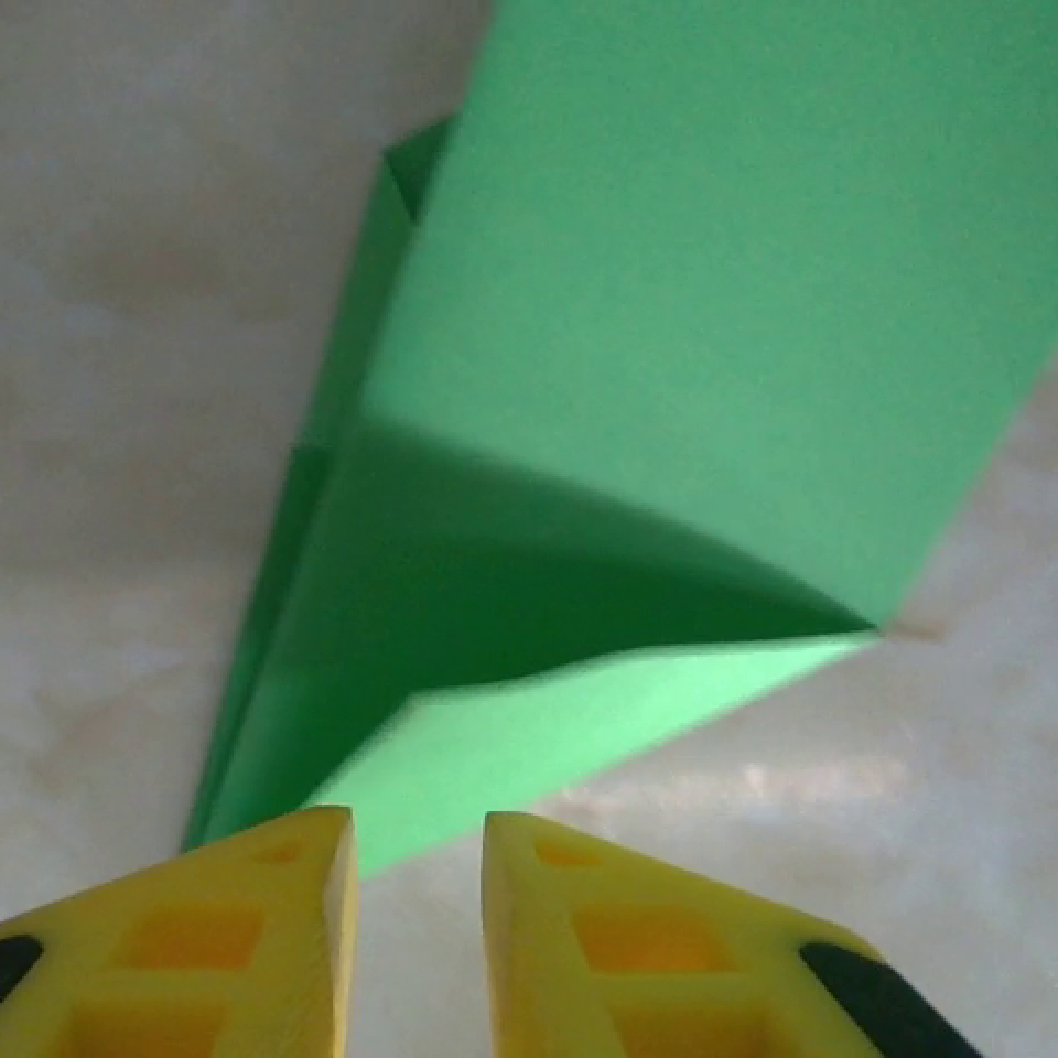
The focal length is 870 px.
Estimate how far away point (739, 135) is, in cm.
12.2
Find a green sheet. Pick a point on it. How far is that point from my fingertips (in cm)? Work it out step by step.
Where the fingertips would meet: at (420, 852), depth ≈ 9.4 cm
Green sheet: at (708, 307), depth ≈ 12.7 cm
Forward = object depth - fingertip depth = 12.7 - 9.4 = 3.3 cm
Right of the fingertips ≈ 4.3 cm
Down from the fingertips ≈ -6.8 cm
Straight-line distance = √(forward² + right² + down²) = √(3.3² + 4.3² + (-6.8)²) = 8.7 cm
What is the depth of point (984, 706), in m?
0.14
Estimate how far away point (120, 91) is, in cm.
12.2
